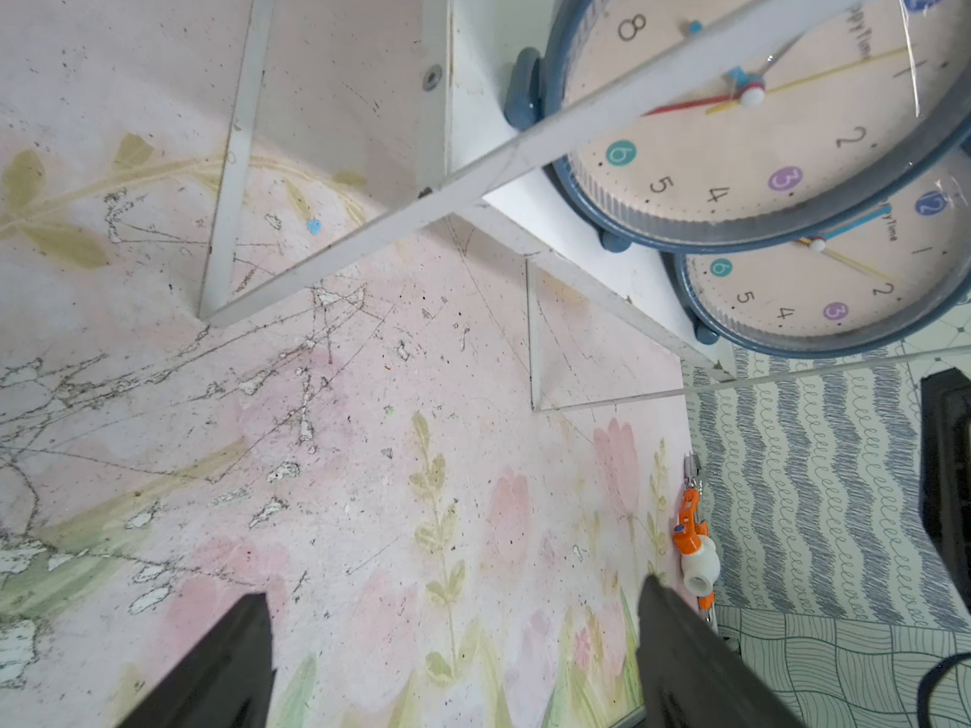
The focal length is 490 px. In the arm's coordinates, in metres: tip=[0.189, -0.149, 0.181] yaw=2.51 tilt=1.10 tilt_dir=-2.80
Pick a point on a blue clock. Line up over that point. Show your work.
Blue clock: at (772, 156)
Spot straight below the gripper: (149, 578)
Gap right in the image ≈ 0.090 m
Gap up in the image ≈ 0.126 m
Image right, in the arm's axes = (cos(yaw), sin(yaw)) = (cos(2.51), sin(2.51)) = (-0.807, 0.590)
Image up, in the arm's axes = (-sin(yaw), cos(yaw)) = (-0.590, -0.807)
Move = gap right × image right + gap up × image up = 0.090 × (-0.807, 0.590) + 0.126 × (-0.590, -0.807) = (-0.147, -0.049) m
New position = tip + move = (0.189, -0.149) + (-0.147, -0.049) = (0.042, -0.198) m
Length of the move = √((-0.147)² + (-0.049)²) = 0.155 m
Lined up to begin with (within 0.02 m)? 0.155 ≥ 0.02, so no
